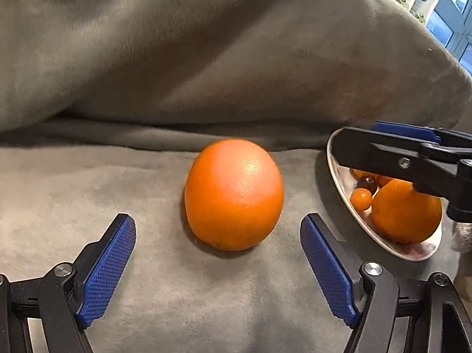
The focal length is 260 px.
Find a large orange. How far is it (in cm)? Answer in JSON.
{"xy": [233, 194], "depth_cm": 13.9}
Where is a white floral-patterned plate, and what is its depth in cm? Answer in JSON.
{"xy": [413, 253], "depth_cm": 17.3}
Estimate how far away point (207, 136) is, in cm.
23.1
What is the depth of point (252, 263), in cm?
16.2
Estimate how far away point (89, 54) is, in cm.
13.4
